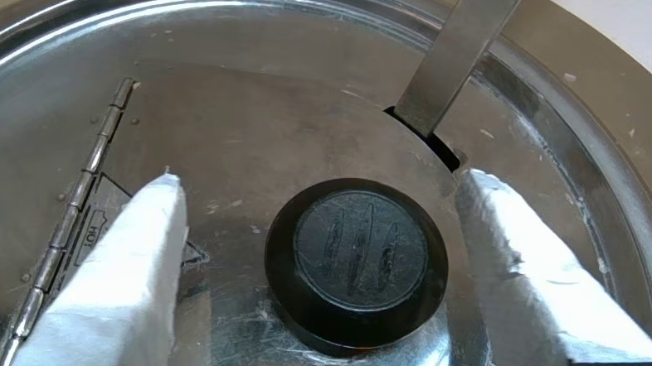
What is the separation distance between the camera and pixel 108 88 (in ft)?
0.57

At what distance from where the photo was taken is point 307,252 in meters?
0.12

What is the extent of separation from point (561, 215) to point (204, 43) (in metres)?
0.13

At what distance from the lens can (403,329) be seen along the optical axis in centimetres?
12.2

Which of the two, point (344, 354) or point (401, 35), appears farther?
point (401, 35)

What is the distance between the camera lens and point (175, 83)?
0.18 meters

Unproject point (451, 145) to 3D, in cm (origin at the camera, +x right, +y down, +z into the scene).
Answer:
(3.8, -1.1, 17.1)

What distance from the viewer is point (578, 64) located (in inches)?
7.45

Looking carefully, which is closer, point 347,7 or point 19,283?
point 19,283

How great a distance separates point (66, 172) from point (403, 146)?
10.2 cm

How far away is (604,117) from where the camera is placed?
178 mm

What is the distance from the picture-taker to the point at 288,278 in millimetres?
125

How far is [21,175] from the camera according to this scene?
151 millimetres

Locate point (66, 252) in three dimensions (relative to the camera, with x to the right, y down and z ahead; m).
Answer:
(-0.071, 0.019, 0.140)

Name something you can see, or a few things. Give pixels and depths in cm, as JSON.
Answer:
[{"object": "thin utensil handle", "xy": [472, 24], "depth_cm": 16.5}, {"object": "stainless lid", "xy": [257, 122], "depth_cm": 17.0}, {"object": "black knob", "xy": [356, 260], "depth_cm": 12.0}]

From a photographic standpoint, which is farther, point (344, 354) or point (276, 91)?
point (276, 91)

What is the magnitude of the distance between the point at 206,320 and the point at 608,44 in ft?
0.54
